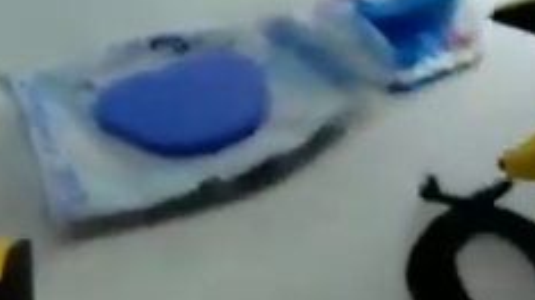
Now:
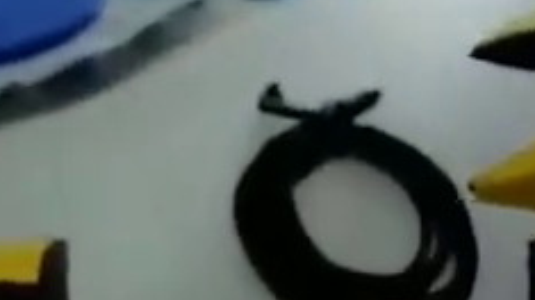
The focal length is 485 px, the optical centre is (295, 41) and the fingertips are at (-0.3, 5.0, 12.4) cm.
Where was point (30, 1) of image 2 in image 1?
[205, 95]
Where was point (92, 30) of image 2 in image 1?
[268, 126]
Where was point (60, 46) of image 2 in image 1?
[244, 141]
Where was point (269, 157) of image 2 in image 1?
[432, 238]
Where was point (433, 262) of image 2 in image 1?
out of view
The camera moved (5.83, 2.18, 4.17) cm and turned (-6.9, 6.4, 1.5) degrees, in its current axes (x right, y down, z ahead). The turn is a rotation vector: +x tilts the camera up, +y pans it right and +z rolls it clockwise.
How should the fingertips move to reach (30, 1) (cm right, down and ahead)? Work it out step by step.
In image 1: (205, 95)
Lens distortion: too large to triangulate
Depth by eye: about 23.2 cm
Right of the camera: about -14.2 cm
Down from the camera: about -2.2 cm
Offset = (right, down, depth) - fingertips = (-14.2, -2.2, 23.2) - (-0.3, 5.0, 12.4) = (-13.9, -7.2, 10.8) cm
Between the fingers? no
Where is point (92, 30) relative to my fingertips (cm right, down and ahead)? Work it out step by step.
In image 1: (268, 126)
Lens distortion: too large to triangulate
Depth by eye: about 23.2 cm
Right of the camera: about -10.4 cm
Down from the camera: about -0.6 cm
Offset = (right, down, depth) - fingertips = (-10.4, -0.6, 23.2) - (-0.3, 5.0, 12.4) = (-10.1, -5.6, 10.8) cm
Between the fingers? no
